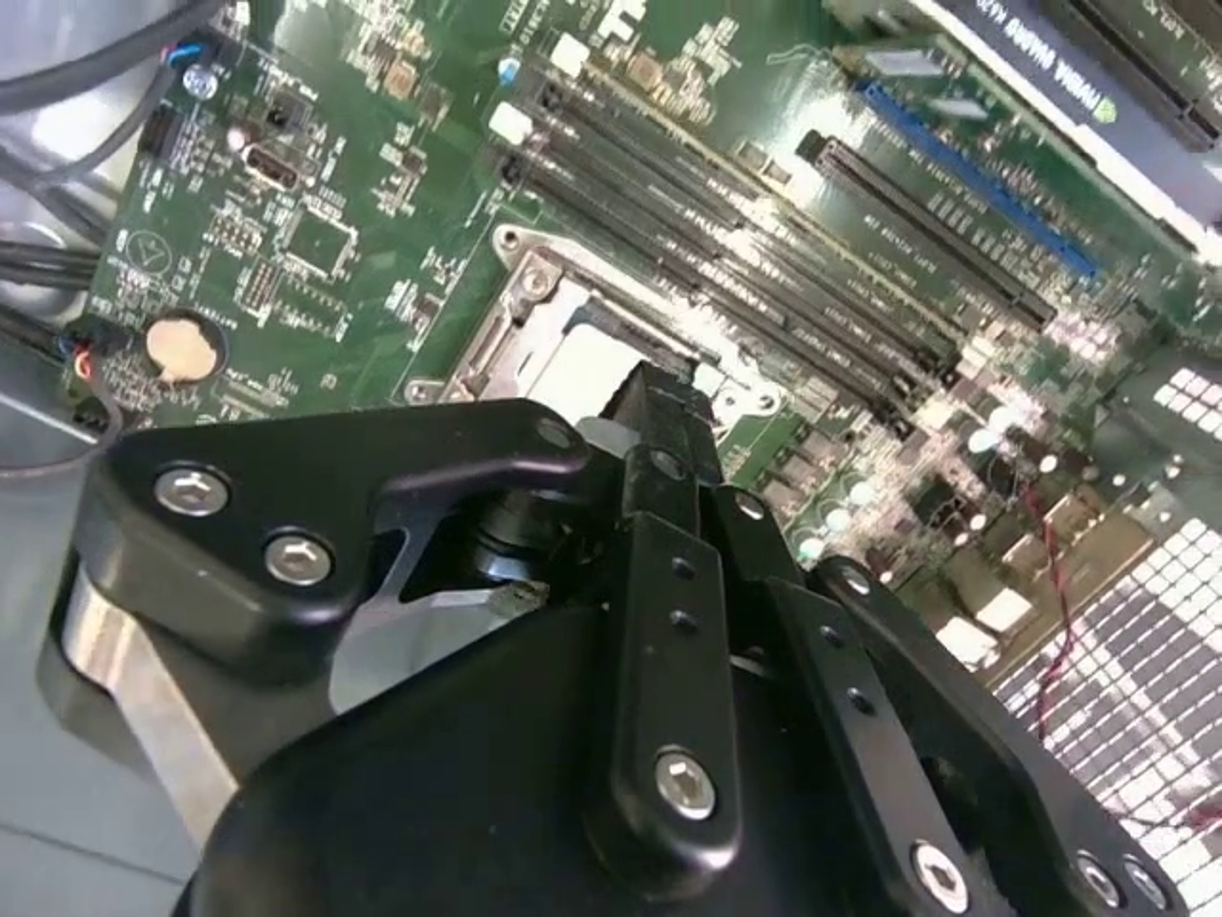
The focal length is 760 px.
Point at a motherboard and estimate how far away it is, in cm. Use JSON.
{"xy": [396, 201], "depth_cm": 21.3}
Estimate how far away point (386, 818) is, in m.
0.057
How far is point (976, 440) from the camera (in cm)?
24.5
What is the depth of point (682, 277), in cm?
22.3
